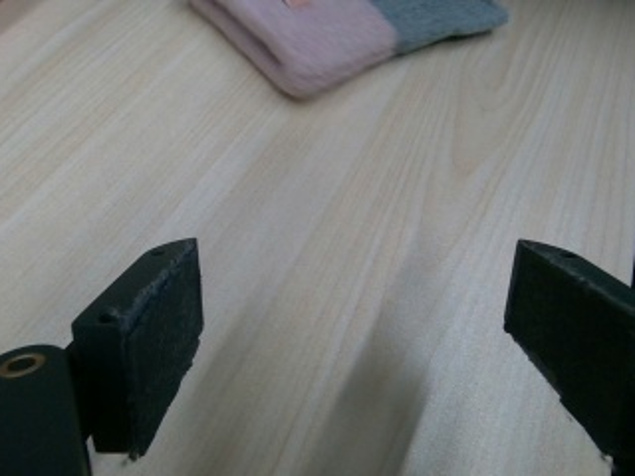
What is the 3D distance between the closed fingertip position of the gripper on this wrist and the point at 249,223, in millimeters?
42

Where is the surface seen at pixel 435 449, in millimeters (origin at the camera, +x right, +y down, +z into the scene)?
(32, 57, 116)

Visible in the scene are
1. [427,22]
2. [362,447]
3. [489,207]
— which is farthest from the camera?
[427,22]

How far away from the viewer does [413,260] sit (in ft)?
0.463

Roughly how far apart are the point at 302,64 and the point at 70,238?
0.105m

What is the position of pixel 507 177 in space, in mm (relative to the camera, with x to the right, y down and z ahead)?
(72, -23, 163)

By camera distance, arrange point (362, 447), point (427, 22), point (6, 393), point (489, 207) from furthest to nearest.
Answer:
1. point (427, 22)
2. point (489, 207)
3. point (362, 447)
4. point (6, 393)

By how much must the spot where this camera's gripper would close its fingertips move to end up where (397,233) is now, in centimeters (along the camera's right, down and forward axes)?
(1.7, -0.9, 3.1)

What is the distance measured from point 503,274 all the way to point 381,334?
48 millimetres

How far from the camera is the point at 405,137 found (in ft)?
0.540

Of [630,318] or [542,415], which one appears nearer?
[630,318]

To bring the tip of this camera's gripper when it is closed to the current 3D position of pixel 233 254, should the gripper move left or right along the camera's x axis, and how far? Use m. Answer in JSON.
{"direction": "left", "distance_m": 0.036}

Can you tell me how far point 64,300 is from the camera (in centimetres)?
12.0

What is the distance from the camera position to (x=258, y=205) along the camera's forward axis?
0.466 ft

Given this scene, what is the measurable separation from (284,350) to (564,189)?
0.123 metres

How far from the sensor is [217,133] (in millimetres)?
153

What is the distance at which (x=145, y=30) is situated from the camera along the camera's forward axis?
6.75 inches

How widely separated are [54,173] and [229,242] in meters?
0.061

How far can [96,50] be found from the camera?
163 millimetres

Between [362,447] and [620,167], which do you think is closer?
[362,447]

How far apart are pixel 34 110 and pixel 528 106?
0.191 metres

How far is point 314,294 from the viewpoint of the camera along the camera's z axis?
0.131 metres

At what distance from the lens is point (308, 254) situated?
0.137 meters

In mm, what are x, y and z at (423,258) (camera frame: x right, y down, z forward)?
(35, 7, 142)

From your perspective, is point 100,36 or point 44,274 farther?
point 100,36

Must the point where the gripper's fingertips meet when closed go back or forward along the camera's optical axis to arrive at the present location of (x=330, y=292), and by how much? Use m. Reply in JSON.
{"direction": "forward", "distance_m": 0.019}

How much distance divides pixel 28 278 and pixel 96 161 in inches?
1.68
